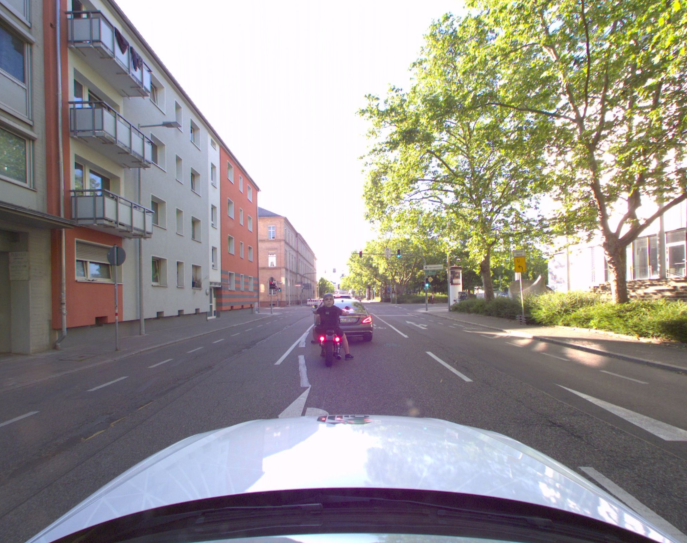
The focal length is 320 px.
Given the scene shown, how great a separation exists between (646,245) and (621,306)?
20128 mm

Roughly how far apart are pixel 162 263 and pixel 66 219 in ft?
18.6

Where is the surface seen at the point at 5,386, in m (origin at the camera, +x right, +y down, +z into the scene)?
(-6.52, 2.18, 5.89)

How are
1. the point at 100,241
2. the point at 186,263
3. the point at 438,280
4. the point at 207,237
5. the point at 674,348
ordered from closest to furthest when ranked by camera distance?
the point at 674,348 → the point at 100,241 → the point at 186,263 → the point at 207,237 → the point at 438,280

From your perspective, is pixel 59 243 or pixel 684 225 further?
pixel 59 243

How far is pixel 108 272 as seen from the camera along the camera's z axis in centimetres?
1210

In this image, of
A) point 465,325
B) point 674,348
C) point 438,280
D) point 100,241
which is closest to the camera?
point 674,348

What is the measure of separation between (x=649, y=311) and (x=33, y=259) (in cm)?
1821

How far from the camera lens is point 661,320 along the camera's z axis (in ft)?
29.2

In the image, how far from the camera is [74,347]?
9.77m

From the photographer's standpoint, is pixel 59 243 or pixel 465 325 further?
pixel 465 325

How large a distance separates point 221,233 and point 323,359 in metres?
18.3

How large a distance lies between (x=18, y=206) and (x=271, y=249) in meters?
41.4

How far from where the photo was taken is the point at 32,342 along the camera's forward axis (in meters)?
8.64

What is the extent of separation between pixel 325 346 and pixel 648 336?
9.69 metres

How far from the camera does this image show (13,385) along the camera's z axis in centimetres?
600

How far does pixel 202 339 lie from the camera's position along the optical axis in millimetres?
12139

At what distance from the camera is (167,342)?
11166 mm

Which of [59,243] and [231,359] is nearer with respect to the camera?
[231,359]

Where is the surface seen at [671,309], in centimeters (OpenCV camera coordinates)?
(926, 108, 910)

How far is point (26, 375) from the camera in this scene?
6.58m

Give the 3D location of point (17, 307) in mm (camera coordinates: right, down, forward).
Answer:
(-9132, 995, 8725)

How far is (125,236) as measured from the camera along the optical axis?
12.1 meters
